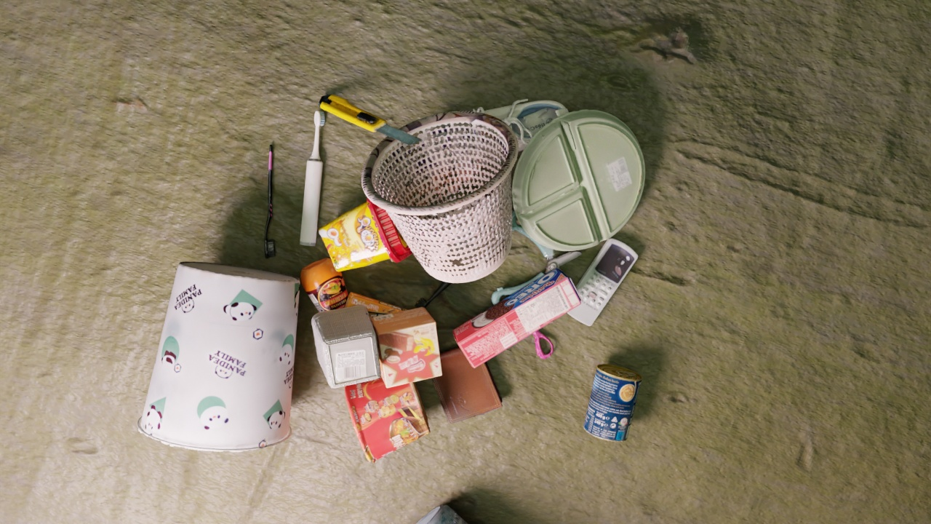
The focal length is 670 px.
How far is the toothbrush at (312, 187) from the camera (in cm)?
109.8
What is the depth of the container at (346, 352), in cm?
101.6
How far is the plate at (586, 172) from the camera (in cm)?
104.5
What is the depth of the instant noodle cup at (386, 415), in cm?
109.5
